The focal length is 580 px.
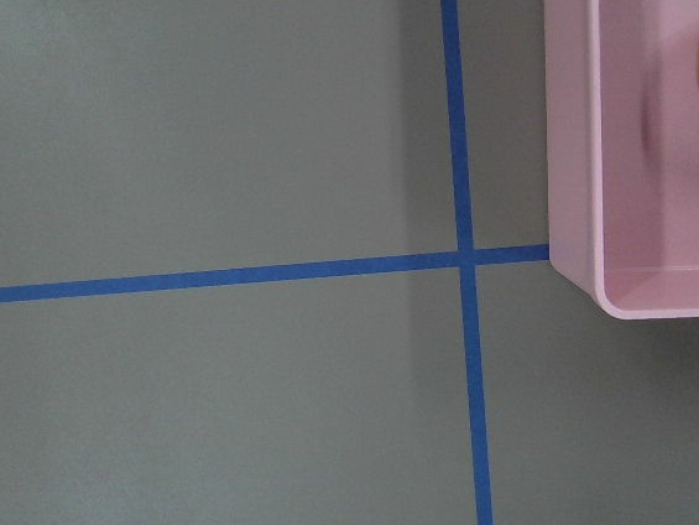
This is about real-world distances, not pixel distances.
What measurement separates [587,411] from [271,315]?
0.214 meters

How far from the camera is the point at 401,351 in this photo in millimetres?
376

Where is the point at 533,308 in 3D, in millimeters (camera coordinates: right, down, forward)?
(118, 30, 370)

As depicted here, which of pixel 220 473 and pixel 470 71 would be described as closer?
pixel 470 71

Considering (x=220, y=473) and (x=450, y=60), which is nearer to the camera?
(x=450, y=60)

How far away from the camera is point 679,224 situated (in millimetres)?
359

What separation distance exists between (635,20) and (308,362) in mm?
295

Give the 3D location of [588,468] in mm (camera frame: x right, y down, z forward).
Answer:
(155, 134, 377)

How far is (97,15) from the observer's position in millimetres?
365

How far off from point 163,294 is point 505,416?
23.7cm

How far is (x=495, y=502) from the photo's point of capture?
38.1 cm

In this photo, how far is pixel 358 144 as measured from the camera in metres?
0.365

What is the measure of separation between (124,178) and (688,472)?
0.413 m

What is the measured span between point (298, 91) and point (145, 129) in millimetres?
102

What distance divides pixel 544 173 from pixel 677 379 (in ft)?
0.515

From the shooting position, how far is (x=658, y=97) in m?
0.352

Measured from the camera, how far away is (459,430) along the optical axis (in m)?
0.379

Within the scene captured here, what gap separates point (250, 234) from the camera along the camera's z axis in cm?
37.3

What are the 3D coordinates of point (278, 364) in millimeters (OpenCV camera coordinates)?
(-46, 67, 380)

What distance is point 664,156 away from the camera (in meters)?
0.356
